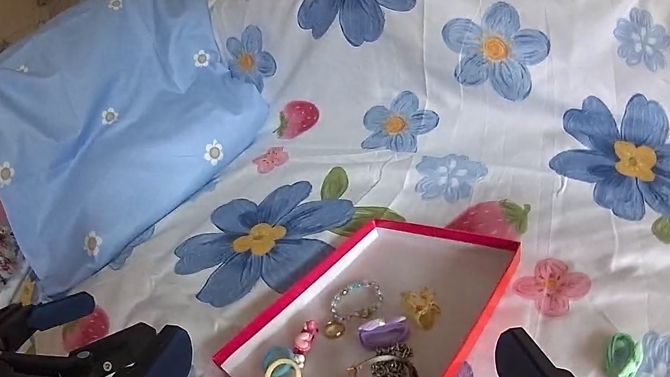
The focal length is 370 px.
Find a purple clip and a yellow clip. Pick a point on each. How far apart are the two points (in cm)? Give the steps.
Purple clip: at (384, 331), depth ≈ 34.3 cm
Yellow clip: at (421, 306), depth ≈ 33.8 cm
Offset in the image plane ≈ 4.3 cm
Depth offset = 34.3 - 33.8 = 0.5 cm
Distance = sqrt(offset in the image plane^2 + depth offset^2) = sqrt(4.3^2 + 0.5^2) = 4.3 cm
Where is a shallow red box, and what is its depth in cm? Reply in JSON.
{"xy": [422, 261], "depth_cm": 43.0}
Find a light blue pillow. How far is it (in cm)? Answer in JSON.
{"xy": [108, 136], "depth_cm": 69.0}
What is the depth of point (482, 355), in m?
0.293
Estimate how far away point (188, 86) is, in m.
0.810
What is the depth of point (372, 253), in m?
0.475
